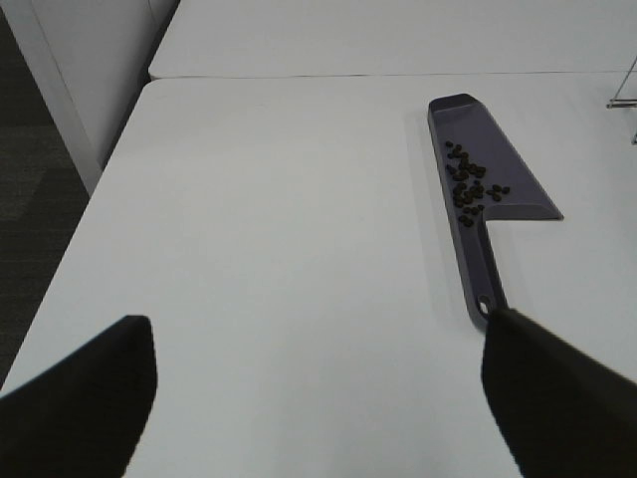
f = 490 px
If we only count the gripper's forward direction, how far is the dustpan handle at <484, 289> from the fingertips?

Approximately 11.3 inches.

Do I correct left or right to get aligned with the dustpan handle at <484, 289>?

Right.

